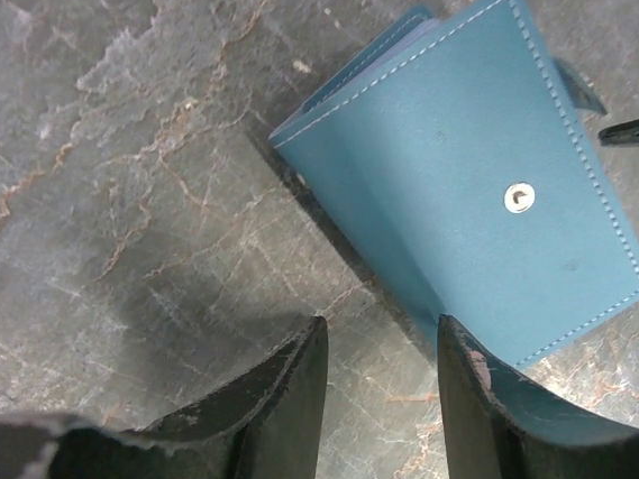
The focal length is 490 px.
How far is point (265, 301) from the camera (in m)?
0.15
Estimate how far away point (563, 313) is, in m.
0.15
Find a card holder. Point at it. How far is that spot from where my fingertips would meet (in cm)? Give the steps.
Where the fingertips would meet: at (380, 328), depth ≈ 14.9 cm
Card holder: at (434, 145), depth ≈ 13.4 cm
Ahead = object depth - fingertip depth = 13.4 - 14.9 = -1.5 cm
Right of the fingertips ≈ 1.5 cm
Down from the fingertips ≈ -5.2 cm
Straight-line distance = sqrt(ahead^2 + right^2 + down^2) = sqrt((-1.5)^2 + 1.5^2 + (-5.2)^2) = 5.6 cm
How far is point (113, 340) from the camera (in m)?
0.13
